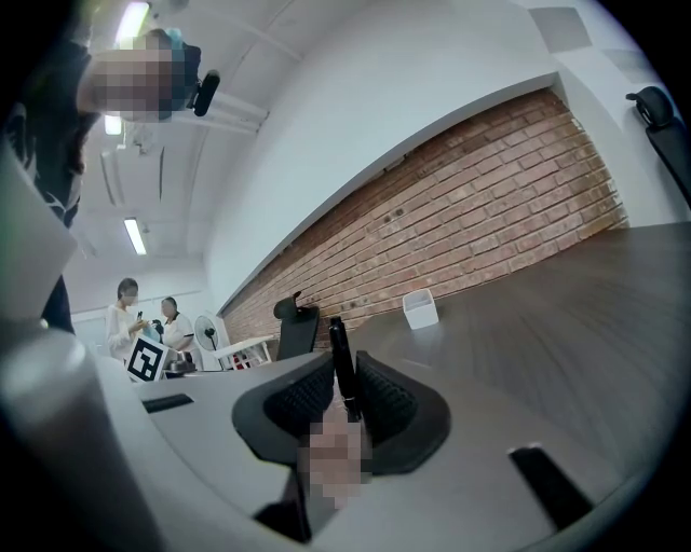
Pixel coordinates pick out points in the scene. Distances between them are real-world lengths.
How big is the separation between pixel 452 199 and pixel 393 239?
332 mm

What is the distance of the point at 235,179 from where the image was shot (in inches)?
65.51

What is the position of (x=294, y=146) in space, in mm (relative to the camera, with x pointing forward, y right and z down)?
(966, -365, -912)

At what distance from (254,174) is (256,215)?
0.452 metres

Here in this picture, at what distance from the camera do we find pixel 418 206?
69.3 centimetres

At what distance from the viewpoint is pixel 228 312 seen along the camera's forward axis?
2906 millimetres

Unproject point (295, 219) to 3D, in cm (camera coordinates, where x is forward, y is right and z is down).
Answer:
(101.9, -32.8, -35.3)

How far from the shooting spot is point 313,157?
2.852ft

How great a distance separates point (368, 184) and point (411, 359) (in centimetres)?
84.9

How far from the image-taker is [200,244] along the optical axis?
319.1 centimetres

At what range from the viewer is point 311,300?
1212mm

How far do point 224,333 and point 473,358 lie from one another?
463.9 cm

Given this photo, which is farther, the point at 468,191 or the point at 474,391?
the point at 468,191

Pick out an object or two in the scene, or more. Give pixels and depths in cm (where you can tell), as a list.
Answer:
- black marker (339, 355)
- white box (420, 308): 44.8 cm

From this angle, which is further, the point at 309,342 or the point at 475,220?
the point at 309,342

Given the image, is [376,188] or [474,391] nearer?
[474,391]

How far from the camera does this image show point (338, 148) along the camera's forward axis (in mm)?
756

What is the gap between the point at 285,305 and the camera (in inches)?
41.86
